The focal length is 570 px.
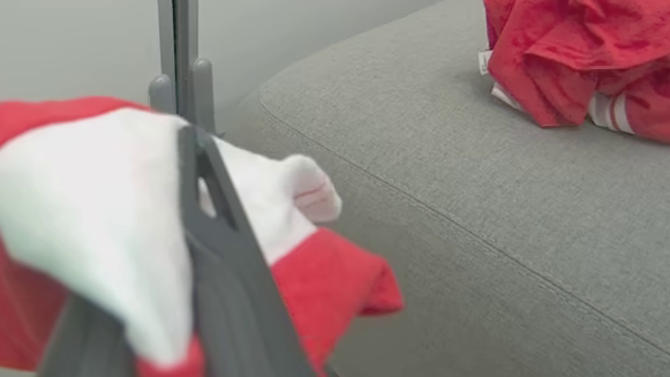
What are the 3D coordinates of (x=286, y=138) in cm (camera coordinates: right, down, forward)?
(-4.5, -4.7, 54.6)

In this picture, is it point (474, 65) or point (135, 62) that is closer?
point (474, 65)

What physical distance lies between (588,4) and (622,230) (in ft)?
0.573

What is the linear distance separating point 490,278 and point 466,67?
0.783ft

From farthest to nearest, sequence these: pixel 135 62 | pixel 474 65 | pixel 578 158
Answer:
pixel 135 62, pixel 474 65, pixel 578 158

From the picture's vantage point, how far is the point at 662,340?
40.0 cm

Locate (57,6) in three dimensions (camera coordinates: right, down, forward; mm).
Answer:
(-318, -211, 586)

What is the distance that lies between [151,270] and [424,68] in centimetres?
55.7

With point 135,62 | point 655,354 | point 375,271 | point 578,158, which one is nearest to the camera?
point 375,271

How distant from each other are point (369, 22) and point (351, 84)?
2.026 ft

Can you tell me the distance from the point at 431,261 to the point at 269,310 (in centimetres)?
40.5

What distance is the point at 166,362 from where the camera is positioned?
6.2cm

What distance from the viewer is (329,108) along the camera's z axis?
0.551 metres

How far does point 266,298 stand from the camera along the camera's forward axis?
0.233 feet

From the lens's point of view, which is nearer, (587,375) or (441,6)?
(587,375)

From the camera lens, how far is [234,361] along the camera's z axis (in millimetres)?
63

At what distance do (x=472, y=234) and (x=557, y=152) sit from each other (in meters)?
0.105

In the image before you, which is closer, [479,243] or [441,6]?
[479,243]

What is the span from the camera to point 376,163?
0.502 m

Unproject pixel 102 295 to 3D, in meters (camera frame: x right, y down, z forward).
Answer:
(-0.027, 0.013, 0.065)

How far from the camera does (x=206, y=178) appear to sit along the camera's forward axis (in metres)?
0.091

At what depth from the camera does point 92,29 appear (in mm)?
642

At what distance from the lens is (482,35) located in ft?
2.178
